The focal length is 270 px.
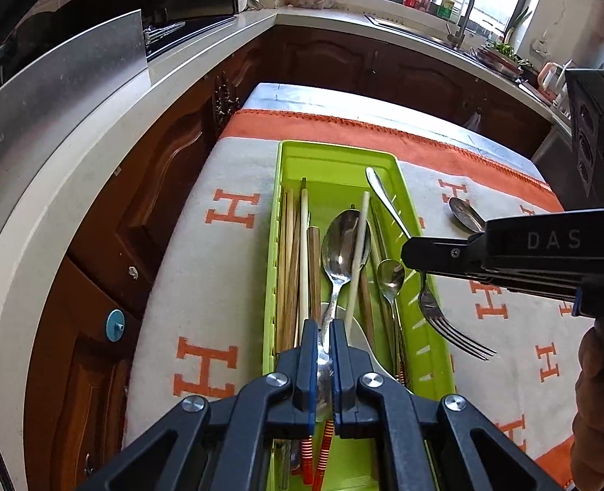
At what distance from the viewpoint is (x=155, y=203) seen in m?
0.312

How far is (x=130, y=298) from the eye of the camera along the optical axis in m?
0.266

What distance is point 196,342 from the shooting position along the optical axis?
0.576 ft

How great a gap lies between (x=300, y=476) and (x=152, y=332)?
5.88 inches

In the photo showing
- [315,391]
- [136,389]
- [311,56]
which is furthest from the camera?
[311,56]

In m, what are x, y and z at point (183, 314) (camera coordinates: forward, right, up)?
(0.186, -0.092, -0.052)

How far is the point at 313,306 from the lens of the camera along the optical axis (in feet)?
0.617

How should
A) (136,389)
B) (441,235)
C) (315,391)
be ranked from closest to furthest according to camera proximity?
(315,391) < (136,389) < (441,235)

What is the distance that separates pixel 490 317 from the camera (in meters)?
0.209

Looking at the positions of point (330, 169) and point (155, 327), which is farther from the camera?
point (330, 169)

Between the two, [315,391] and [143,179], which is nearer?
[315,391]

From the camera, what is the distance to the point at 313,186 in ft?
0.895

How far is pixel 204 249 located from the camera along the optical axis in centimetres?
22.0

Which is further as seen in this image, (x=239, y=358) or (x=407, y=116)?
(x=407, y=116)

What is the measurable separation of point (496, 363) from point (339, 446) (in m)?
0.165

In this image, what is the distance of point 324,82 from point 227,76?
1.444 ft

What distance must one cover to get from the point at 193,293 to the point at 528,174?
64.3cm

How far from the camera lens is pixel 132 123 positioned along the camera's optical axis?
0.192 metres

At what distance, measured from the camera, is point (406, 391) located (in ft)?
0.224

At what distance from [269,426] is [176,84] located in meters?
0.332

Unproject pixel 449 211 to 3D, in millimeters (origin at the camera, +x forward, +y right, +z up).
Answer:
(284, 176, 43)

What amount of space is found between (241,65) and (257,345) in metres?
0.593

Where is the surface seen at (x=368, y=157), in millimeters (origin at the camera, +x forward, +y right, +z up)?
(255, 66, 89)
